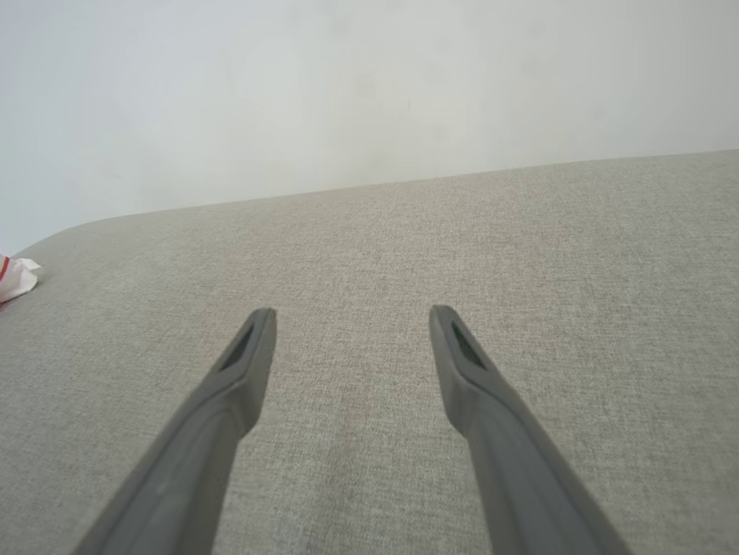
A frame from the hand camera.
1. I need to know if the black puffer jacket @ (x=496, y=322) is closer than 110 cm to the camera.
The camera can't see the black puffer jacket from here.
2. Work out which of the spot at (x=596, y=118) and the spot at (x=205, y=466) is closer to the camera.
the spot at (x=205, y=466)
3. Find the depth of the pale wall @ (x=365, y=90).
about 51.2 cm
